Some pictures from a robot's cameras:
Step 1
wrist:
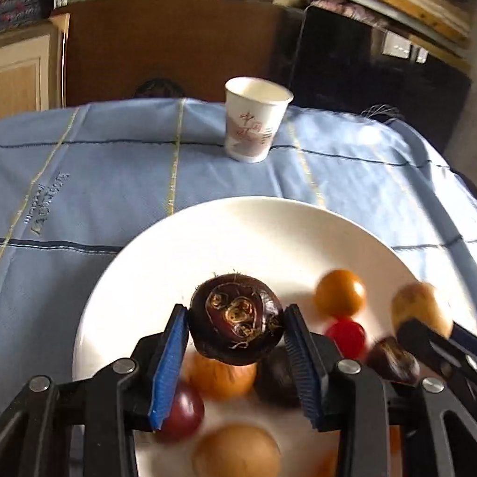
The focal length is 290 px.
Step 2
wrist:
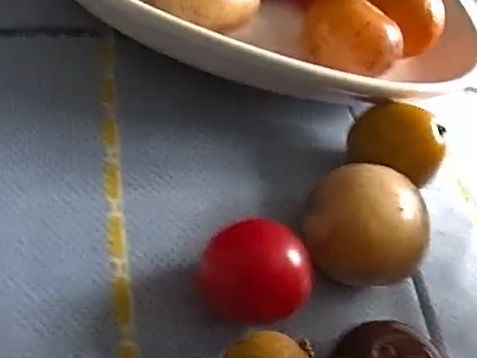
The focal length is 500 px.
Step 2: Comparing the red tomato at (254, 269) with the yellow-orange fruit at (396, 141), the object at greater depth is the yellow-orange fruit.
